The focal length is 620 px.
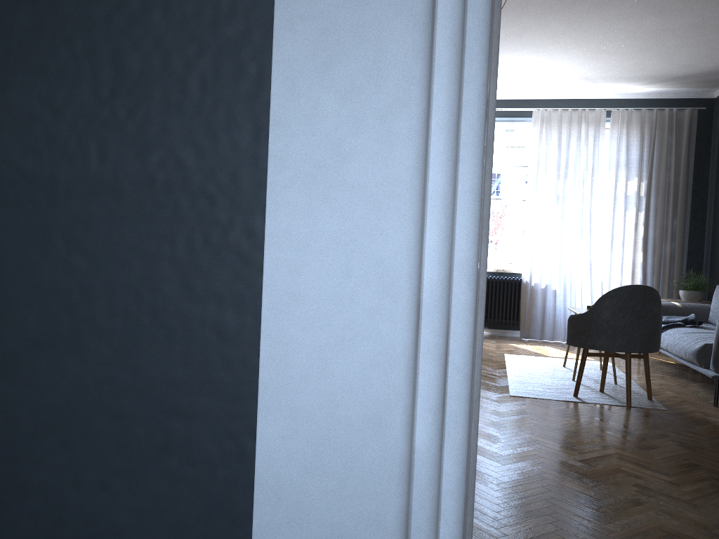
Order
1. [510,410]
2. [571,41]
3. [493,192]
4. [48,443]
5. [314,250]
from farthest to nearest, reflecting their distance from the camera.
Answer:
[493,192]
[571,41]
[510,410]
[48,443]
[314,250]

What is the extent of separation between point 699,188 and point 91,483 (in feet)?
26.8

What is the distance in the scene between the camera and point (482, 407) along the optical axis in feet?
12.8

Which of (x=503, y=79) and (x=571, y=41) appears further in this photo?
(x=503, y=79)

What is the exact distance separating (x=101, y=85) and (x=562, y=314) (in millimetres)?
7534

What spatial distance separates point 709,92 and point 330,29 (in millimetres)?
8262

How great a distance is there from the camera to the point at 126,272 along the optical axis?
0.36m

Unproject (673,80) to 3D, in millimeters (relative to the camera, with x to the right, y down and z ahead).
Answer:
(3433, -2181, 6817)

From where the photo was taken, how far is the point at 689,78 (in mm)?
6715

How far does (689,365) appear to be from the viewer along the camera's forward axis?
468 cm

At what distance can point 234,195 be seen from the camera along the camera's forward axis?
1.14ft

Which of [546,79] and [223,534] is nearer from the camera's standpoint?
[223,534]

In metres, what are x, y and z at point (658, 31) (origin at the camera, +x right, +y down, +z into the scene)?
(2.63, -2.17, 5.46)

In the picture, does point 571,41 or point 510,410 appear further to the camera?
point 571,41

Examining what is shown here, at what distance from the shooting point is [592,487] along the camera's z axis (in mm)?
2569

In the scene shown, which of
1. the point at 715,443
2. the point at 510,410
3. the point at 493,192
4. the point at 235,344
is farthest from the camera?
the point at 493,192

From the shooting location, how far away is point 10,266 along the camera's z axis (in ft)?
1.24

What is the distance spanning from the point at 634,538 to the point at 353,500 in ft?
7.08

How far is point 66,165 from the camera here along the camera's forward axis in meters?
0.37

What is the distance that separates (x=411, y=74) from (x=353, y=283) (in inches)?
4.1

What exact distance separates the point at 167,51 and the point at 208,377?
186 millimetres

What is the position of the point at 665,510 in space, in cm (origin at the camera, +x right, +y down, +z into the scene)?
(116, 88, 236)

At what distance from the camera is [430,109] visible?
1.00 feet
